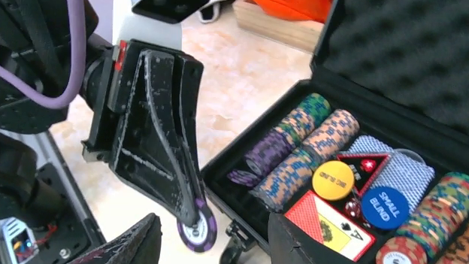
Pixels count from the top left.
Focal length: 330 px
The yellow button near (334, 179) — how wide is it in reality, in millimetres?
Roughly 47 millimetres.
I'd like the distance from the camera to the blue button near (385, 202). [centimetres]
About 35.4 centimetres from the camera.
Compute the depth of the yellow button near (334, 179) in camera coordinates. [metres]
I'd estimate 0.380 metres.
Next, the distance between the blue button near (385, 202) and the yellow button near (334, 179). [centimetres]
Just about 6.0 centimetres.
